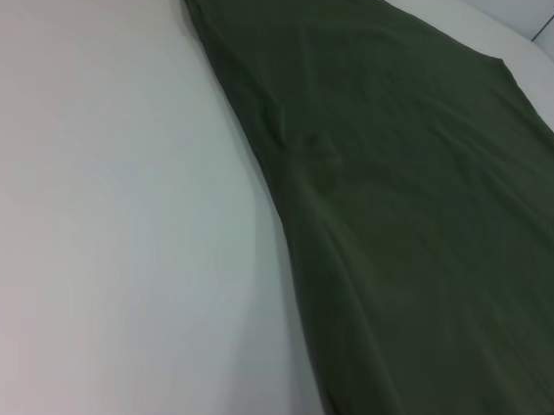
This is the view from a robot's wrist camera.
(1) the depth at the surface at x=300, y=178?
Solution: 33.3 centimeters
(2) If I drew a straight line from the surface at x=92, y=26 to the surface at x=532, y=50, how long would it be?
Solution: 101.4 centimeters
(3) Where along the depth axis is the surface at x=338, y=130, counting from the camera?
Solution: 41.6 centimeters
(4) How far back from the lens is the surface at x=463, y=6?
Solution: 107.3 centimeters
